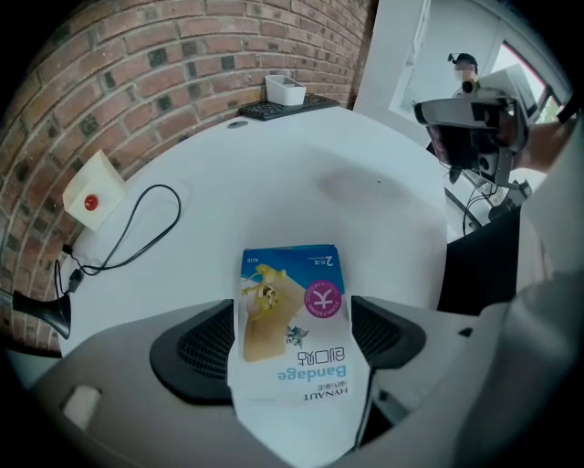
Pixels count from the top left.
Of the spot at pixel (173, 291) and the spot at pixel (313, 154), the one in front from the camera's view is the spot at pixel (173, 291).
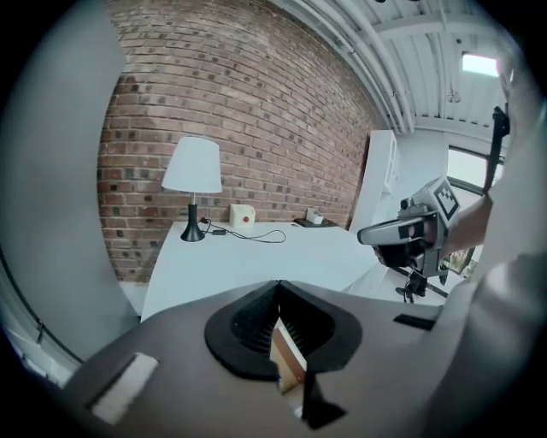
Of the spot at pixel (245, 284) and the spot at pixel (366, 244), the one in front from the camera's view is the spot at pixel (366, 244).
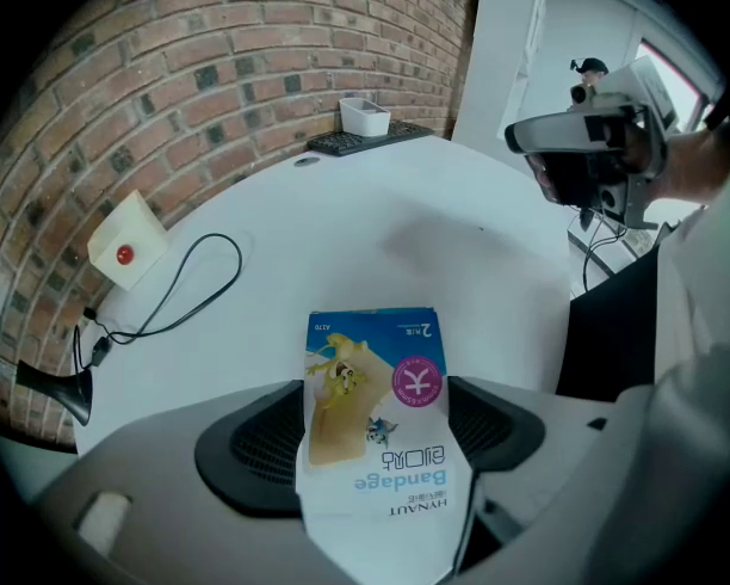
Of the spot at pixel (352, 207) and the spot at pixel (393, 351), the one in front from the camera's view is the spot at pixel (393, 351).
